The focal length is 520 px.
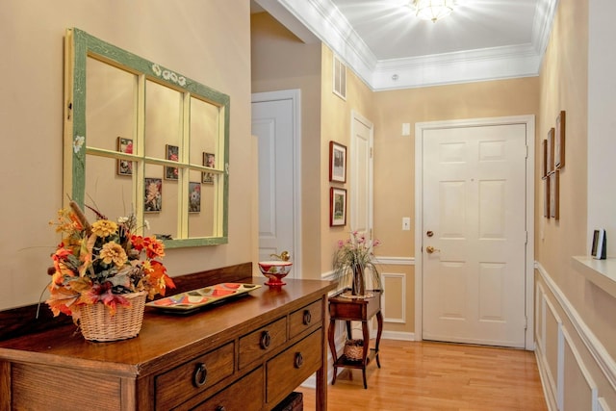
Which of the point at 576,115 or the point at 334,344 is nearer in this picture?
the point at 576,115

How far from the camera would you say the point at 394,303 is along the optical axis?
489 centimetres

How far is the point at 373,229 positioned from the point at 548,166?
1.86 meters

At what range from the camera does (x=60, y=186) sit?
1.46 metres

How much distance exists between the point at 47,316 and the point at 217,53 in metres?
1.34

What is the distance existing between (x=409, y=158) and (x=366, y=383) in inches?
86.2

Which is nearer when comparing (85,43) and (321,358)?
(85,43)

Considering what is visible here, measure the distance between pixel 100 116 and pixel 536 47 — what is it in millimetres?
3802

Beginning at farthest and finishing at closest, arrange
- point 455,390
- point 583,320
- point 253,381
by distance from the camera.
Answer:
point 455,390 → point 583,320 → point 253,381

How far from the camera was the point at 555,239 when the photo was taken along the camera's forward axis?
3117 mm

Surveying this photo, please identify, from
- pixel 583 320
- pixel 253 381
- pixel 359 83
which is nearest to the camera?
pixel 253 381

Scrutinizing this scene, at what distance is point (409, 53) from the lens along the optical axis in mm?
4609

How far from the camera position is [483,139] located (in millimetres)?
4656

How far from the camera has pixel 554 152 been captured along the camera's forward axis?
309 centimetres

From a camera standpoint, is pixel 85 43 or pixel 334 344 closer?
pixel 85 43

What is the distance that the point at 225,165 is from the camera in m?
2.27

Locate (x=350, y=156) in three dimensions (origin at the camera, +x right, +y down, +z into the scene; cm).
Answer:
(35, -40, 426)

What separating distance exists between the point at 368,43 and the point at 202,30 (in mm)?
2427

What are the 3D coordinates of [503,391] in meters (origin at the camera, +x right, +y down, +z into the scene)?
(1.34, 1.27, 3.53)

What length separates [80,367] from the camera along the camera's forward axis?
3.64 ft

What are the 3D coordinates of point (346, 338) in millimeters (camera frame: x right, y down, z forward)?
(304, 1063, 4137)

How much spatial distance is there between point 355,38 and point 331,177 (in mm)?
1197

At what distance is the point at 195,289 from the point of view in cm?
205
